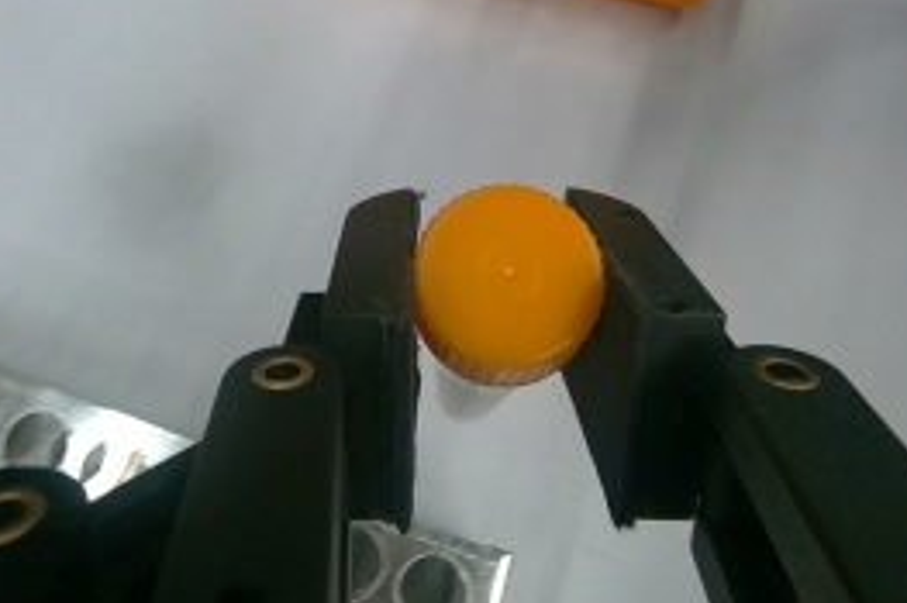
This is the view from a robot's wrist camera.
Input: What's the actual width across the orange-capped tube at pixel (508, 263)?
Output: 2.0 cm.
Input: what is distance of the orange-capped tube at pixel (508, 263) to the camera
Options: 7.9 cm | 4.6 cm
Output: 7.9 cm
